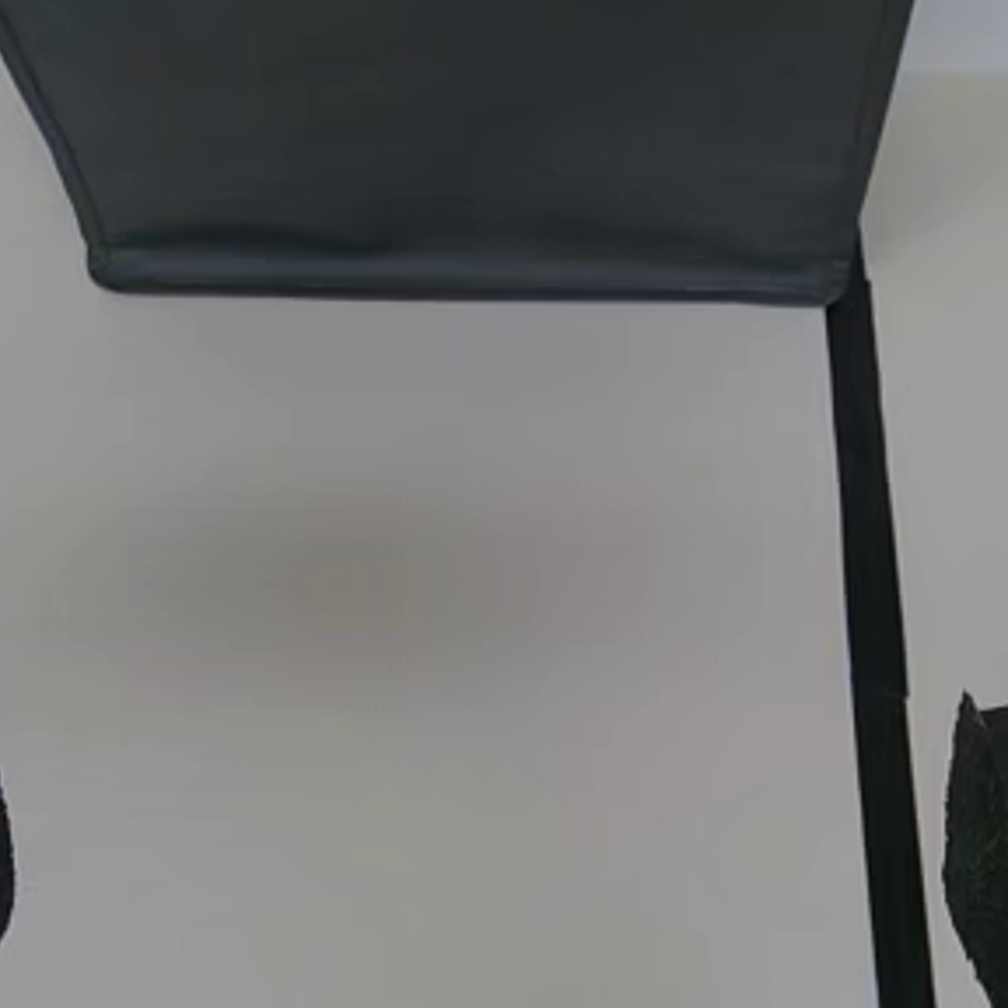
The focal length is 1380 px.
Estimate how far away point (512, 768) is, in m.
0.461
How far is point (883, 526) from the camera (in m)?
0.502
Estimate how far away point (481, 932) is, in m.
0.438
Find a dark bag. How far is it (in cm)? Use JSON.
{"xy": [337, 54], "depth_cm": 44.2}
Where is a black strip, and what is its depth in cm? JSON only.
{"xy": [848, 362], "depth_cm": 53.2}
